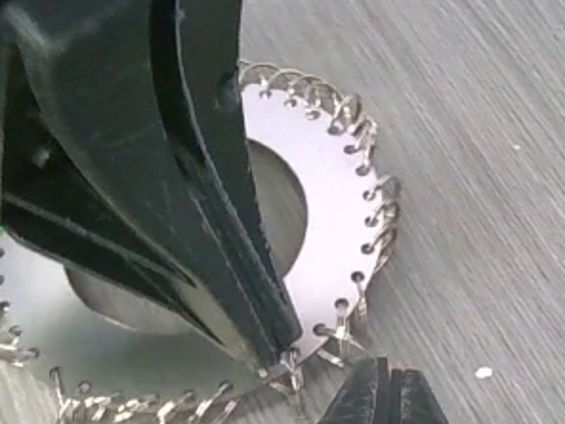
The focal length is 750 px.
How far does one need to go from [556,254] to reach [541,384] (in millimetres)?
52

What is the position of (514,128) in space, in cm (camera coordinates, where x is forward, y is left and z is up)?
(30.0, -9.5, 3.4)

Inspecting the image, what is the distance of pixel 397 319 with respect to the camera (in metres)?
0.265

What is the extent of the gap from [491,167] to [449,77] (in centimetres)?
4.6

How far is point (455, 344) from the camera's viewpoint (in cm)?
25.9

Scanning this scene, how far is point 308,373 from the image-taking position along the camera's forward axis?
25.8 centimetres

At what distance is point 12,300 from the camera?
0.276 m

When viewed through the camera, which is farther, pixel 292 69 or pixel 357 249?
pixel 292 69

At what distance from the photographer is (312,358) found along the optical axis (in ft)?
0.853

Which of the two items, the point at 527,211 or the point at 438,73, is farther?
the point at 438,73

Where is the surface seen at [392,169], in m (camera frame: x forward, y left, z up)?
(0.294, -0.043, 0.017)

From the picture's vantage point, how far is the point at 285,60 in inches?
12.66

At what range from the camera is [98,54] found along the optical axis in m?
0.132

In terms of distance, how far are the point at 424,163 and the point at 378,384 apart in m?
0.179

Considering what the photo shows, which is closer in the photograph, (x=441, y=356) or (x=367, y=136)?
(x=441, y=356)

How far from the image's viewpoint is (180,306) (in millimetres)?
206

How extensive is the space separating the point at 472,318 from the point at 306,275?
6.2 cm

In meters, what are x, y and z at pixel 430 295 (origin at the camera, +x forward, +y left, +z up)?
(0.268, -0.054, -0.030)

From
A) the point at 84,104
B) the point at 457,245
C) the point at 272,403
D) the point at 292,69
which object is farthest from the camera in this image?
the point at 292,69

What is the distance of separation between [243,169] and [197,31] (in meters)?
0.039

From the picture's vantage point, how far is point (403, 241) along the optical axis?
0.279 meters

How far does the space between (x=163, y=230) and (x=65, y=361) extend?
11.8 centimetres

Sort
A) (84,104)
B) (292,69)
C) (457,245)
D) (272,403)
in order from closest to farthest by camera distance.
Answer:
(84,104) < (272,403) < (457,245) < (292,69)
